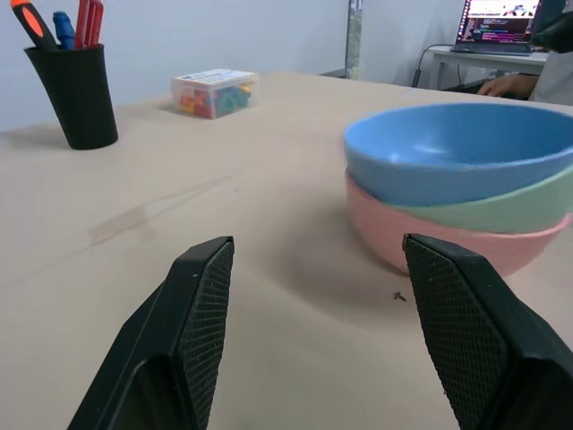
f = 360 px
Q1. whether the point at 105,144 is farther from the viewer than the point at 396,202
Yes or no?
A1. Yes

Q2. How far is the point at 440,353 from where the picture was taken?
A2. Somewhere near 0.080 meters.

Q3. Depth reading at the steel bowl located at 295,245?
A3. There isn't a steel bowl in this view.

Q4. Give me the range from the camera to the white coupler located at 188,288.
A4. I can't tell, because I don't see any white coupler.

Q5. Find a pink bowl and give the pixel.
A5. 383,227

